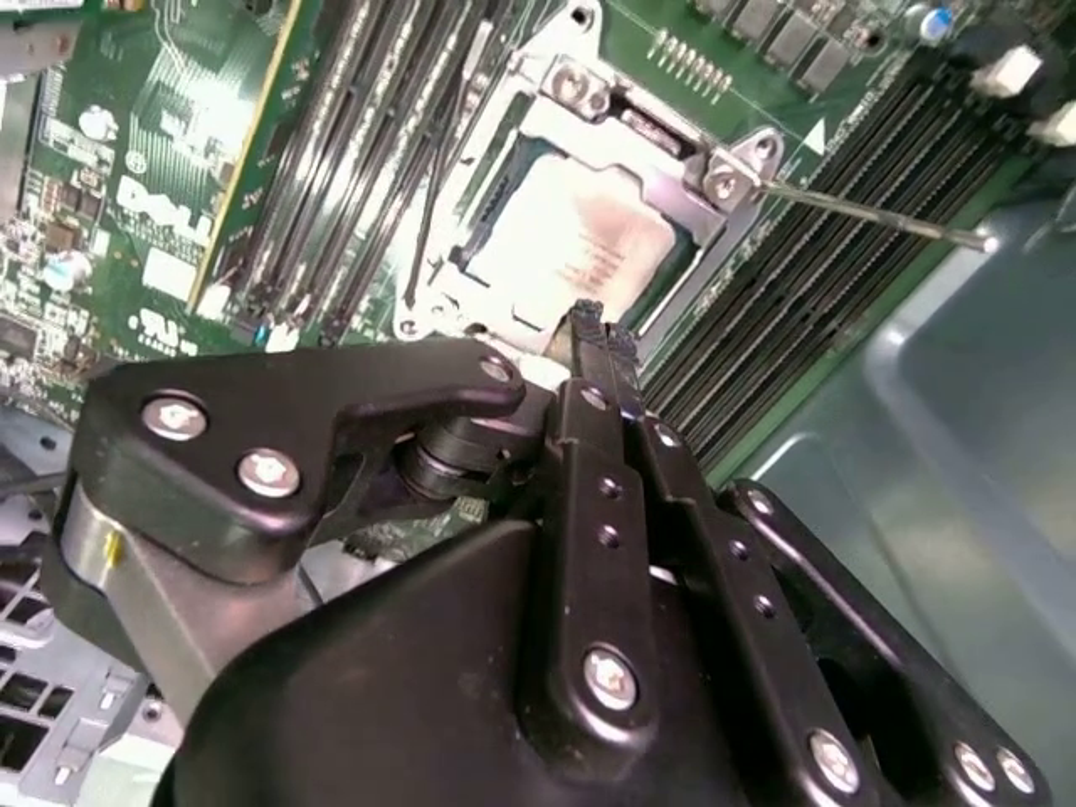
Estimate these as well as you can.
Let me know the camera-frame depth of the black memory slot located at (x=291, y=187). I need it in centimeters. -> approx. 17.2 cm
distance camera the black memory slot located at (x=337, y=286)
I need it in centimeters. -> approx. 18.9 cm
